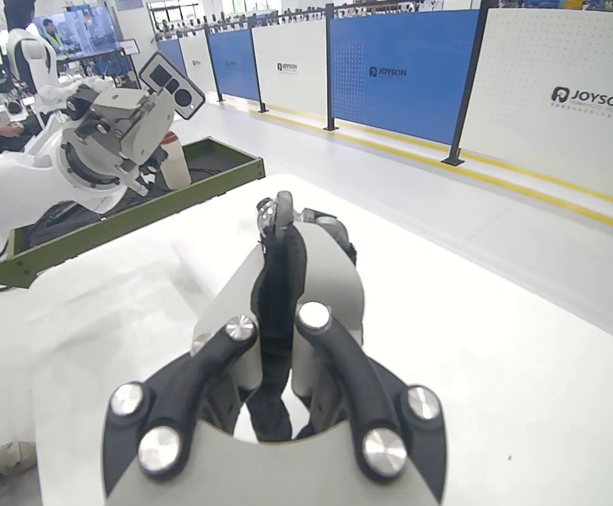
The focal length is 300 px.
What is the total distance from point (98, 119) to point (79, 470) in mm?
338

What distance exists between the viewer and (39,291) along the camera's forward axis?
0.46m

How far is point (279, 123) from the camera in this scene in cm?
376.0

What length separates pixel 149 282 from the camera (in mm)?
469

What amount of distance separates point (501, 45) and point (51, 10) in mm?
6874

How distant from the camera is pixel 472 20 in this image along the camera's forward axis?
1988mm

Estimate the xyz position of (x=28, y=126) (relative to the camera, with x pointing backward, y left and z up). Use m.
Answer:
(-1.814, 1.949, 0.893)

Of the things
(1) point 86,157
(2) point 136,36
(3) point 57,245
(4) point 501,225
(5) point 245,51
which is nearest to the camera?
(1) point 86,157

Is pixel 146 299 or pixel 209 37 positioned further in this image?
pixel 209 37

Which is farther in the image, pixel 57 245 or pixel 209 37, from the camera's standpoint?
pixel 209 37

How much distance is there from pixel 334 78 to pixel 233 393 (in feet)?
11.03

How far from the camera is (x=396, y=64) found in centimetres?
247.2

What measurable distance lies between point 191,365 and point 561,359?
0.43 meters

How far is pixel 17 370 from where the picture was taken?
4.020 feet

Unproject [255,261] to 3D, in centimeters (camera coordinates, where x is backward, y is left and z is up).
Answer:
(-11.8, 2.0, -0.4)

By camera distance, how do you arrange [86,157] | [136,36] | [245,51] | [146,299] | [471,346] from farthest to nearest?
[136,36] > [245,51] > [146,299] > [471,346] > [86,157]

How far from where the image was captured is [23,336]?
1377 millimetres

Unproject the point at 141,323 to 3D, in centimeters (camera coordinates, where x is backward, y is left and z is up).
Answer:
(-40.7, 23.8, -10.3)

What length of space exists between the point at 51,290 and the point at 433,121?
2784mm

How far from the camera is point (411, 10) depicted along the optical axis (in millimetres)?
2290

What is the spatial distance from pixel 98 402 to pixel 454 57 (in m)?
2.77

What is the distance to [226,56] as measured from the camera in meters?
3.94

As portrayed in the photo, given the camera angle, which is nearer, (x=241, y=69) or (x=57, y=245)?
(x=57, y=245)
